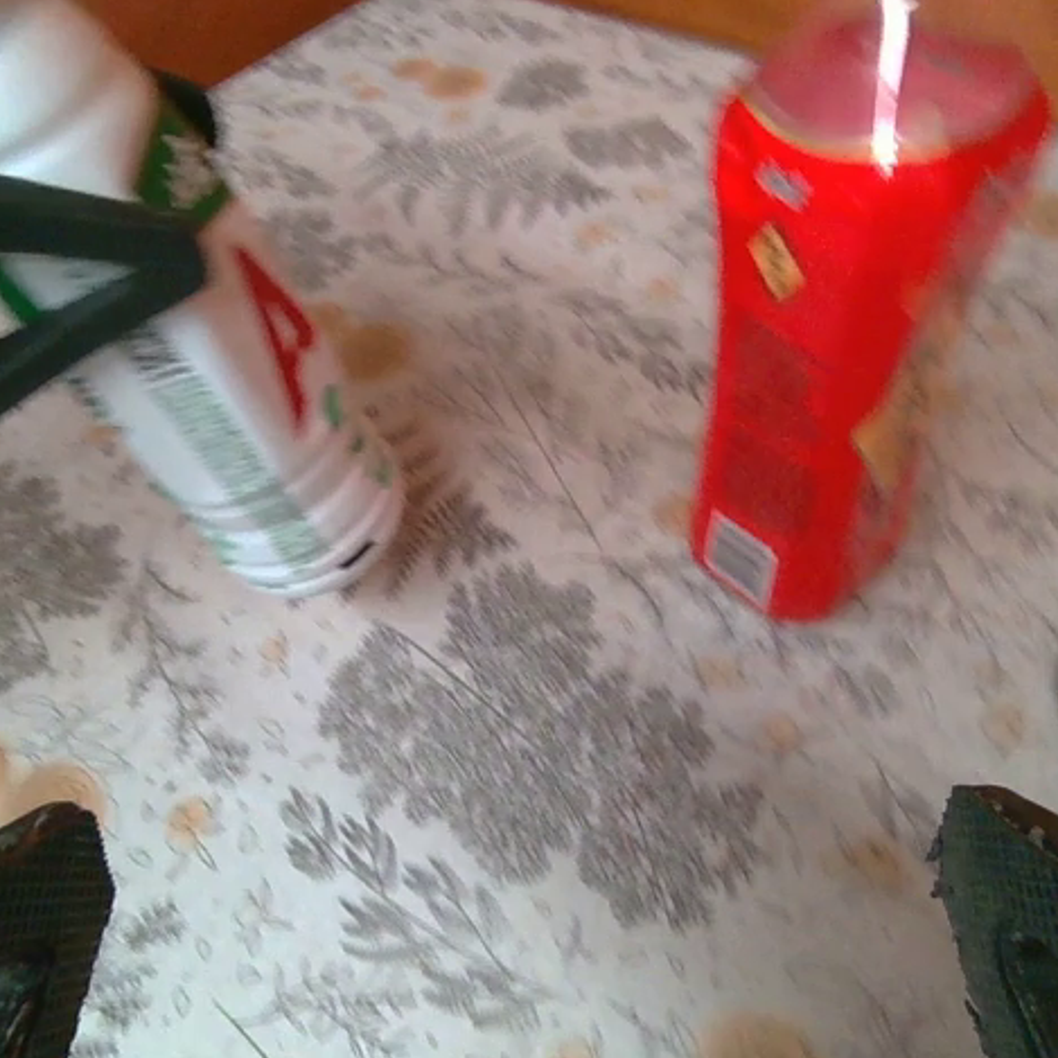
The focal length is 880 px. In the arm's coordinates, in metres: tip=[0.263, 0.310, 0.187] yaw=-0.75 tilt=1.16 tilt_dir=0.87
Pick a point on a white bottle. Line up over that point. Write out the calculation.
White bottle: pixel (240, 402)
Spot straight below the gripper: below the image
Gap right in the image ≈ -0.074 m
Gap up in the image ≈ 0.131 m
Image right, in the arm's axes = (cos(yaw), sin(yaw)) = (cos(-0.75), sin(-0.75)) = (0.732, -0.682)
Image up, in the arm's axes = (-sin(yaw), cos(yaw)) = (0.682, 0.732)
Move = gap right × image right + gap up × image up = -0.074 × (0.732, -0.682) + 0.131 × (0.682, 0.732) = (0.035, 0.146) m
Goal = tip + move = (0.263, 0.310) + (0.035, 0.146) = (0.298, 0.456) m
Length of the move = √(0.035² + 0.146²) = 0.150 m
Lined up to begin with (within 0.02 m)? 0.150 ≥ 0.02, so no
